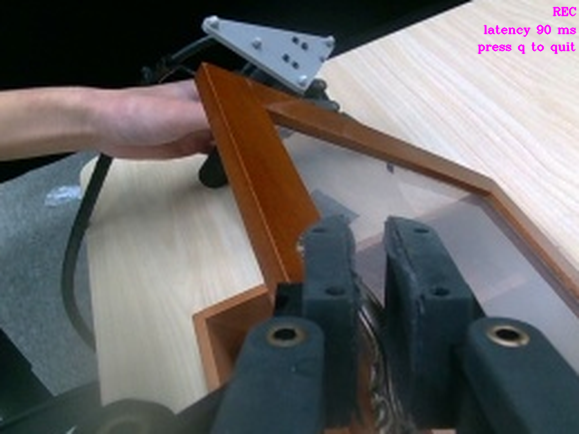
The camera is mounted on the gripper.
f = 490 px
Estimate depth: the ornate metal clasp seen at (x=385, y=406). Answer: Roughly 94 millimetres
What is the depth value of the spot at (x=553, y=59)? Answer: Roughly 450 millimetres
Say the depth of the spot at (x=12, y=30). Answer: Roughly 790 millimetres
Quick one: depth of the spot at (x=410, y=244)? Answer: Roughly 93 millimetres
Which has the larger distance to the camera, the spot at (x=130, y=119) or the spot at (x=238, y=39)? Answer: The spot at (x=130, y=119)
